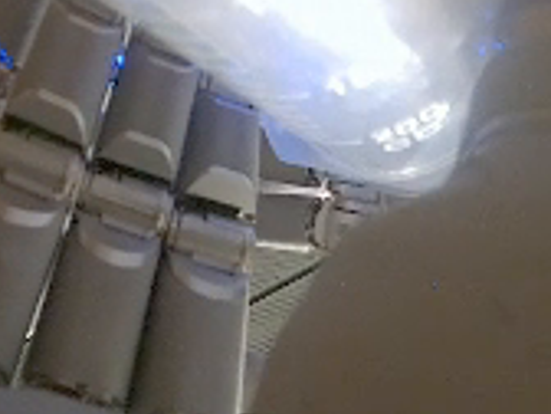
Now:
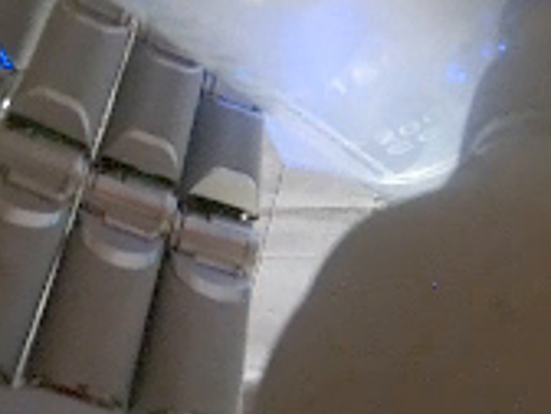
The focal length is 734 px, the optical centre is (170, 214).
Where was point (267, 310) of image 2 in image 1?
hidden
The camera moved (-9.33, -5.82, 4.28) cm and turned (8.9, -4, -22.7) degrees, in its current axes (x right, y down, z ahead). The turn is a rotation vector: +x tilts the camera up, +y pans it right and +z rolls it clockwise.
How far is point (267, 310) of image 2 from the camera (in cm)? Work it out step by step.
In image 1: hidden, so can't triangulate
Estimated depth: about 77.7 cm
